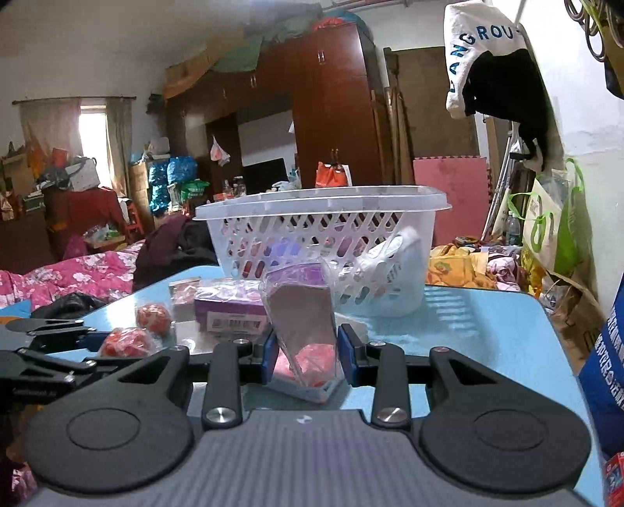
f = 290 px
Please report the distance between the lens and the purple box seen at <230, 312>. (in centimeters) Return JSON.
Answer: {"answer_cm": 20.6}
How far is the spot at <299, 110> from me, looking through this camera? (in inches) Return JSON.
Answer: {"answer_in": 98.7}
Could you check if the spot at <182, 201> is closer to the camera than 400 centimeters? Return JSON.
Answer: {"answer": true}
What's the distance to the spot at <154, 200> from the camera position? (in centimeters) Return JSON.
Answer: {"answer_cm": 318.9}
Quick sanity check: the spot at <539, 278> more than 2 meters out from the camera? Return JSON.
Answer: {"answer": false}
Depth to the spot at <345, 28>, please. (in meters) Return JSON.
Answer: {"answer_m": 2.022}
